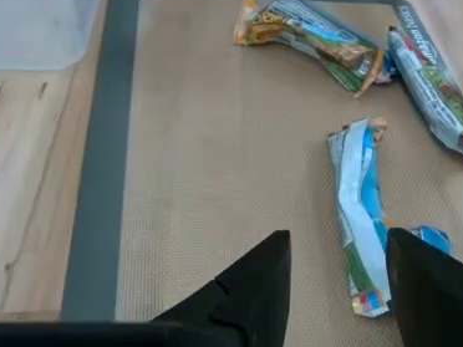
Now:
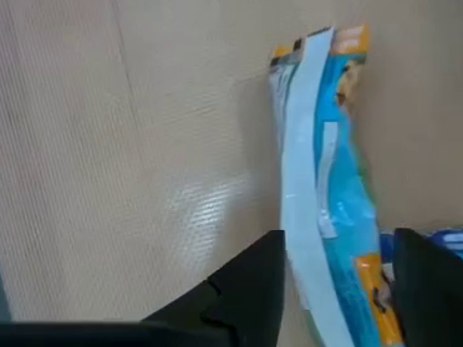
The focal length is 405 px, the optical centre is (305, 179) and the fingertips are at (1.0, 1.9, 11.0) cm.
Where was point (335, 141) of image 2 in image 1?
[371, 157]
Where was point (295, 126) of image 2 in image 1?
[350, 149]
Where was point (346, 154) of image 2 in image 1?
[372, 172]
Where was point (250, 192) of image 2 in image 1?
[309, 197]
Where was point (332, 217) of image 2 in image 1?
[363, 205]
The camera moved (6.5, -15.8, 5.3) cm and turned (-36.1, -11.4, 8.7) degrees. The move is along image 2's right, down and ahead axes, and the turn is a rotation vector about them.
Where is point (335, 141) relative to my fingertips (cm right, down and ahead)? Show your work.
In image 1: (371, 157)
Lens distortion: small
Without the rotation = (371, 157) rotated by (36.1, 11.4, -8.7) degrees = (465, -188)
Disparity in y = -188 - 141 = -329 px
Pixels from centre = -188 - 179 = -367 px
Depth = (focal length × move down - pixels from centre × move ahead) / disparity = (405 × (-15.8) - (-367) × 5.3) / (-329) = (-6399 - (-1945.1)) / (-329) = -4453.9 / (-329) = 13.5 cm
Right of the camera = (x - centre x) × depth / focal length = (335 - 305) × 13.5 / 405 = 1.0 cm
Down from the camera = (y - centre y) × depth / focal length = (141 - 179) × 13.5 / 405 = -1.3 cm
From the fingertips = (right, down, depth) - fingertips = (1.0, -1.3, 13.5) - (1.0, 1.9, 11.0) = (0.0, -3.2, 2.5) cm
If I closed now, would that point be between the fingertips? no
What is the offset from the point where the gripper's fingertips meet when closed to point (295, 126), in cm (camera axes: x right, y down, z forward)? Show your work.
In image 1: (350, 149)
Lens distortion: small
Without the rotation = (350, 149) rotated by (36.1, 11.4, -8.7) degrees = (434, -194)
Disparity in y = -194 - 126 = -320 px
Pixels from centre = -194 - 179 = -373 px
Depth = (focal length × move down - pixels from centre × move ahead) / disparity = (405 × (-15.8) - (-373) × 5.3) / (-320) = (-6399 - (-1976.9)) / (-320) = -4422.1 / (-320) = 13.8 cm
Right of the camera = (x - centre x) × depth / focal length = (295 - 305) × 13.8 / 405 = -0.3 cm
Down from the camera = (y - centre y) × depth / focal length = (126 - 179) × 13.8 / 405 = -1.8 cm
From the fingertips = (right, down, depth) - fingertips = (-0.3, -1.8, 13.8) - (1.0, 1.9, 11.0) = (-1.3, -3.7, 2.8) cm
If I closed now, would that point be between the fingertips? no
